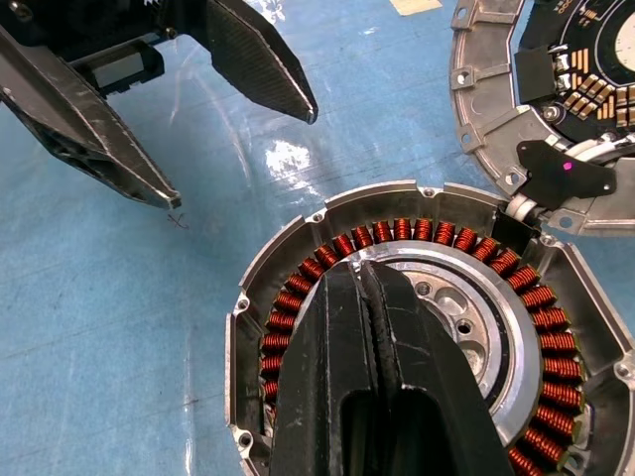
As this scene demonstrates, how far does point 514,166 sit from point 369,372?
0.076m

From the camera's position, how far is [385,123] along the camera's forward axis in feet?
0.589

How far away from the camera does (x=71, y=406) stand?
130 millimetres

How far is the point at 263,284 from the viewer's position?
4.51 inches

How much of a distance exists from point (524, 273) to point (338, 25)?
0.194m

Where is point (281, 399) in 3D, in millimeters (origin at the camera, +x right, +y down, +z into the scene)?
(-5, 25, 61)

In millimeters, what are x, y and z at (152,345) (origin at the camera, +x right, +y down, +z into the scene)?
(-56, 37, 137)

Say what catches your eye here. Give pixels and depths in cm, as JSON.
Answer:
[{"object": "lid", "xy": [487, 110], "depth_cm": 10.8}, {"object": "housing", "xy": [298, 287], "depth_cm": 11.3}]

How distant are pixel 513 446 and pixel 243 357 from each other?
6.7 centimetres

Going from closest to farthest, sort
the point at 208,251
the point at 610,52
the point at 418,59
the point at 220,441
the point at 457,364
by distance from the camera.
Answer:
the point at 457,364 < the point at 610,52 < the point at 220,441 < the point at 208,251 < the point at 418,59

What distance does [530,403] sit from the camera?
87mm

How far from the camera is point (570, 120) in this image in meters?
0.100

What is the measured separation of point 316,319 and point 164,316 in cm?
9.0

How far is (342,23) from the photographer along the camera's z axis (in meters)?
0.233

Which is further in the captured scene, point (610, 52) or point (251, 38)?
point (251, 38)

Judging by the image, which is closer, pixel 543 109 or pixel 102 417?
pixel 543 109

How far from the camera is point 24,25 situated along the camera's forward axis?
0.108 metres

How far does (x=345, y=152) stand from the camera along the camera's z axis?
0.571ft
